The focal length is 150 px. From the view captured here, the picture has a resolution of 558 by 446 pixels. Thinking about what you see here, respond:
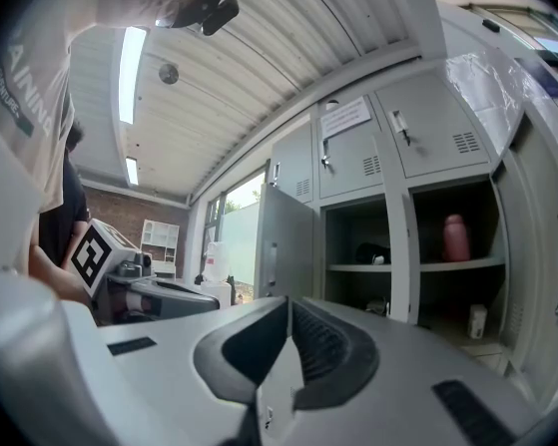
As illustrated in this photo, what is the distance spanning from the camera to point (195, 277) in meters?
3.535

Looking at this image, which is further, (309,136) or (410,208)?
(309,136)

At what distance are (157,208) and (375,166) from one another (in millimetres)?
5148

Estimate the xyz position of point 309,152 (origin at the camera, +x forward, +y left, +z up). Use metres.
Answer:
(0.621, -0.134, 0.316)

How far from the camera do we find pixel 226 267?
168.9 cm

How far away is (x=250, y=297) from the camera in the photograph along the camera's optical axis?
2.013m

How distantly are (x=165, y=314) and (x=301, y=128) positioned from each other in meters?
0.850

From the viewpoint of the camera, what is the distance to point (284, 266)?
1.303 feet

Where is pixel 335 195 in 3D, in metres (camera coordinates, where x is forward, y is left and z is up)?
(0.493, -0.196, 0.097)

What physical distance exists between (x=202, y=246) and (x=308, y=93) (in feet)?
12.932

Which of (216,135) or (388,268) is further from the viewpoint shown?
(216,135)

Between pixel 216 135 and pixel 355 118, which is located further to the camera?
pixel 216 135

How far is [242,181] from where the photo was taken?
2.812m

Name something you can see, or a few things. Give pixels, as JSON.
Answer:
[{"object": "pink bottle", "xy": [455, 237]}]

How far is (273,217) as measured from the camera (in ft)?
1.239

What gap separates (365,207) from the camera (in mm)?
482

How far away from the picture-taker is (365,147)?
0.432 metres

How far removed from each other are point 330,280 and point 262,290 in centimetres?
30.6
